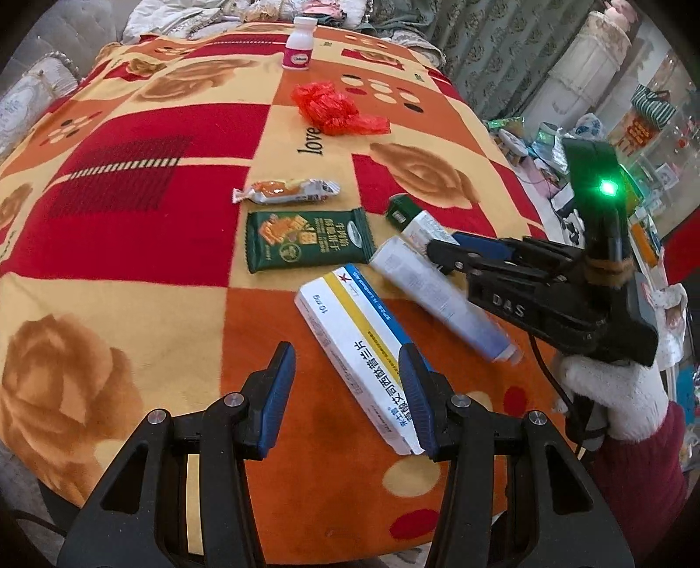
In the comparison between the long white box located at (356, 357) and the red plastic bag located at (337, 109), the closer to the camera is the long white box.
The distance separating the orange snack wrapper located at (289, 192) and the green cracker packet located at (306, 240) is roughly 4.5 cm.
Compared with the spot at pixel (505, 282), the orange snack wrapper located at (289, 192) is farther from the lens by 7.2 cm.
